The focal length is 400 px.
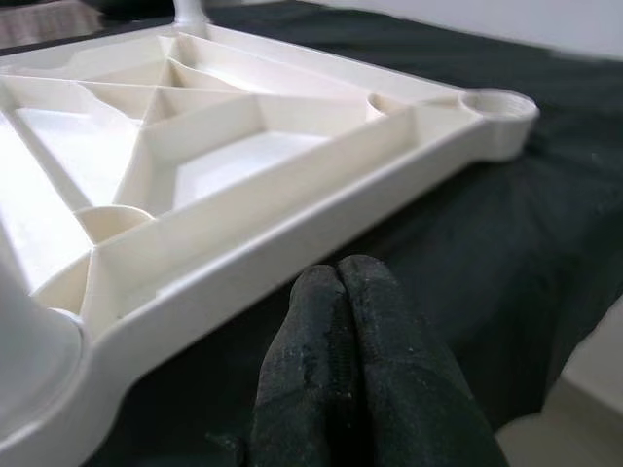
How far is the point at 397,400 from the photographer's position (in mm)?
56

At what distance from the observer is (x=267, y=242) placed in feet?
0.517

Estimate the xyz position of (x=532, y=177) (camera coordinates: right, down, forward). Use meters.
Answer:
(0.146, -0.037, 0.269)

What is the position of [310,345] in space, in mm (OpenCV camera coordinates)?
(-1, 18, 63)

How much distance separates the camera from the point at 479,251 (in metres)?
0.219

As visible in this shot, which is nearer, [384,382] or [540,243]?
[384,382]

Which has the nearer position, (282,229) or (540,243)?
(282,229)

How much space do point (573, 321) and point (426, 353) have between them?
0.616 ft

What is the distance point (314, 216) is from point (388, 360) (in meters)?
0.115

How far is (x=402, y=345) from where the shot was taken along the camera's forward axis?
6.2cm

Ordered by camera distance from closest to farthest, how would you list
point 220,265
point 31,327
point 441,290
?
point 31,327 → point 220,265 → point 441,290

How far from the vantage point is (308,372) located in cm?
6.0

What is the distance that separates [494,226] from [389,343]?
19.6cm

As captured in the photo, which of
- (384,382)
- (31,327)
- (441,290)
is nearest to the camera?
(384,382)

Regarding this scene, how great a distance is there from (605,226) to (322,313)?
23.6cm

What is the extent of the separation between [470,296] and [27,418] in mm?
184

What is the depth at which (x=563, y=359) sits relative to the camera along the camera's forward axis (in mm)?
212

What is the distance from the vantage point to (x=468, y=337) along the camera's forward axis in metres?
0.183

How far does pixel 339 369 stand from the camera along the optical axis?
6.0 centimetres

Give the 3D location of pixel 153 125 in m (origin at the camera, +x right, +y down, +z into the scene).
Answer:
(-0.099, -0.064, 0.234)

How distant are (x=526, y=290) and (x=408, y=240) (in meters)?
0.065

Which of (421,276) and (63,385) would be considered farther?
(421,276)

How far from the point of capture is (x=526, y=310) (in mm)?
194
